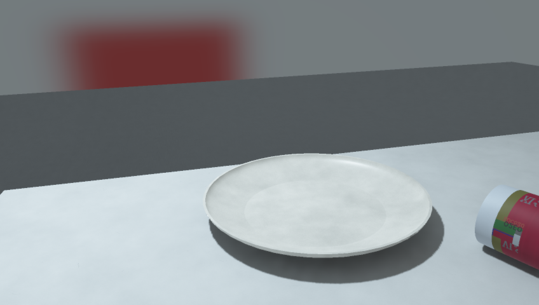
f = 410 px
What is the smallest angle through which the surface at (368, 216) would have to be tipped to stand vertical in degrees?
90
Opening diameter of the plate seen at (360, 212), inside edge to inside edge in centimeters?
23.1
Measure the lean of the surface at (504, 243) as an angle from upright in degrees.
14
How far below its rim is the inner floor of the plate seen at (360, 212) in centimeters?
2.1
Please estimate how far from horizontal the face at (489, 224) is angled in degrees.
82
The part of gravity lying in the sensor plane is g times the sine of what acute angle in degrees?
70
